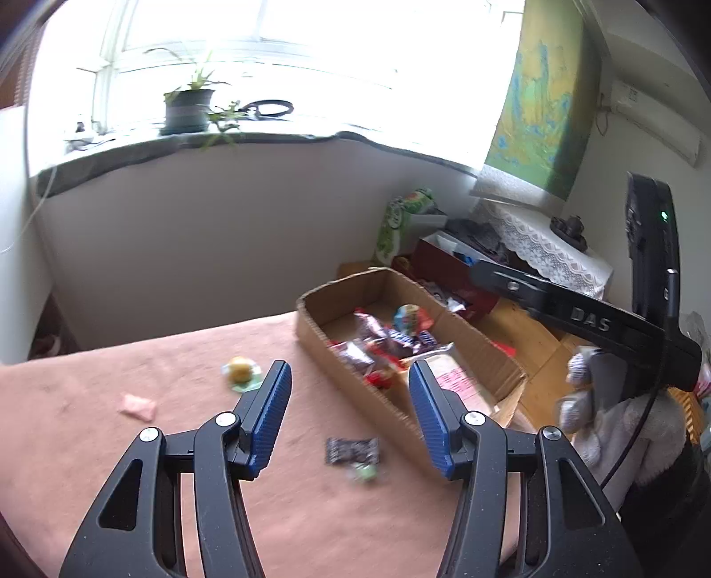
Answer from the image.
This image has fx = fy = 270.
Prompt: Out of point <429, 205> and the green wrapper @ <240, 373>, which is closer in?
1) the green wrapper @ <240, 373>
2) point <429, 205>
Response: 1)

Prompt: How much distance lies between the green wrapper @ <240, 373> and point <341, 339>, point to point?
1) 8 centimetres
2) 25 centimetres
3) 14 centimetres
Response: 3)

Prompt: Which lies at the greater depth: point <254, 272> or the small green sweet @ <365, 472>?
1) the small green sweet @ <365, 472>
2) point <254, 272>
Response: 2)

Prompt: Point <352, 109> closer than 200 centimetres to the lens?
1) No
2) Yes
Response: 2)

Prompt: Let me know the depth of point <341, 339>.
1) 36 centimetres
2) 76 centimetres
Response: 1)

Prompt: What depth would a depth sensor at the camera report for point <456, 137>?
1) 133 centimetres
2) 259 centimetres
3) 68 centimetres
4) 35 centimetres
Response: 1)

